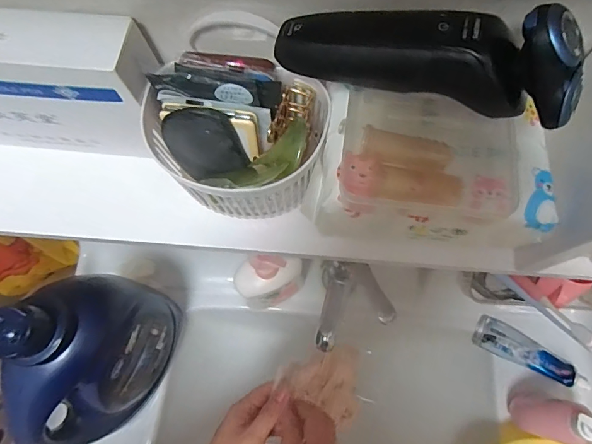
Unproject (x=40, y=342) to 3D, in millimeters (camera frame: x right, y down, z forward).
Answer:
(-225, 105, 389)

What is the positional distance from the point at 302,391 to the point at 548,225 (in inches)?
15.68

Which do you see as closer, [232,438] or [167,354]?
[232,438]

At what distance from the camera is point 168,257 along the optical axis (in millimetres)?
691

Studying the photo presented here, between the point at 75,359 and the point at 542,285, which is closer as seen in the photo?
the point at 75,359

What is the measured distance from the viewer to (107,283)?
1.620ft

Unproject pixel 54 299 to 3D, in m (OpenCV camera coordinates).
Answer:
(-0.233, 0.073, 0.421)

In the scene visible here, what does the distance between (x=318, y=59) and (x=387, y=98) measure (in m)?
0.06

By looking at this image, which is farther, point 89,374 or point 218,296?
point 218,296

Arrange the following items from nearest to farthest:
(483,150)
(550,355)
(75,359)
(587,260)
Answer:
(483,150) → (587,260) → (75,359) → (550,355)

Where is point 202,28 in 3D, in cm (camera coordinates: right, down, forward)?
(-5.8, -12.1, 25.2)

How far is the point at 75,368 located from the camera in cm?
42.7

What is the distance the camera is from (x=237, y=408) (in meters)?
0.49

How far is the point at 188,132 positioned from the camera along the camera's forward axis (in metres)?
0.26

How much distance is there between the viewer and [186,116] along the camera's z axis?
0.825 feet

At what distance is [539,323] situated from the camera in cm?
64.0

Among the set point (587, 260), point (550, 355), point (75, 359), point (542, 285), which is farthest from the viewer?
point (550, 355)

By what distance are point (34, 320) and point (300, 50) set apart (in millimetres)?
329

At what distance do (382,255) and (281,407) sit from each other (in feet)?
0.79

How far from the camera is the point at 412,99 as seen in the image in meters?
0.26

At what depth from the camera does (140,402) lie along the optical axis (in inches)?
23.37

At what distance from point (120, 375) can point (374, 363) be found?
41.2 centimetres

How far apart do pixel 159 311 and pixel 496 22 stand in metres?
0.50
